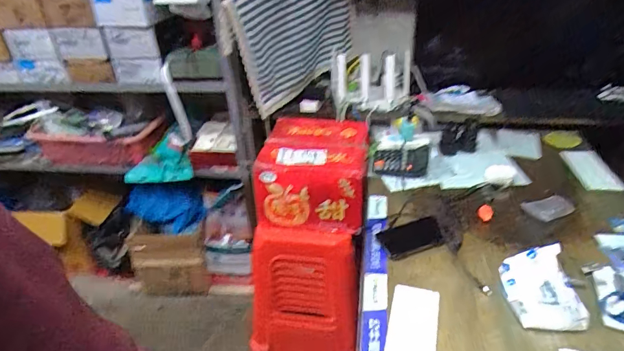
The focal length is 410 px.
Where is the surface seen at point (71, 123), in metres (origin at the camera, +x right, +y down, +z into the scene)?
(-1.026, -0.222, 1.738)

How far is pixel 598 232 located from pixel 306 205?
663 mm

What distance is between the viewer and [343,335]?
3.982 ft

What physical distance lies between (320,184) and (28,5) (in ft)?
4.556

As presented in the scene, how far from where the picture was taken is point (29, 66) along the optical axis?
1560mm

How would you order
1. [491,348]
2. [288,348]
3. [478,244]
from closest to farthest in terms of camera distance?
[491,348], [478,244], [288,348]

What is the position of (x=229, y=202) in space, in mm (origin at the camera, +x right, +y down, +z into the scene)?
(-341, 111, 1681)

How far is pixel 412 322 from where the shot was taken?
0.665 m

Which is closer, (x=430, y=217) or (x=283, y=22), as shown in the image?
(x=430, y=217)

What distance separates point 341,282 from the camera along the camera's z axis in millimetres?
1152

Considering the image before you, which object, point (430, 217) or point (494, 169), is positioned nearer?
point (430, 217)

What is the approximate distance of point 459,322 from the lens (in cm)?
66.5

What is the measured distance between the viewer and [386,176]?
104.9 cm

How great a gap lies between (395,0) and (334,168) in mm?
1134

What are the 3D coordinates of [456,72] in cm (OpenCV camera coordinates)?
(64.3, -45.9, 181.2)

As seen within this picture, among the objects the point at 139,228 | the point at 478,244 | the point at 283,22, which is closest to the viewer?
the point at 478,244

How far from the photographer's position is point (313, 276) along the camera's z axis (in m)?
1.164

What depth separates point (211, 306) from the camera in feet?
6.113

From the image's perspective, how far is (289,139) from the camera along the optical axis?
1.224 metres

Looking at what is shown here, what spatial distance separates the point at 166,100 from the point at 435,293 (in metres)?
1.206

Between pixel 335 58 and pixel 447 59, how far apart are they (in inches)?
44.93

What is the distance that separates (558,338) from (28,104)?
2.012 m
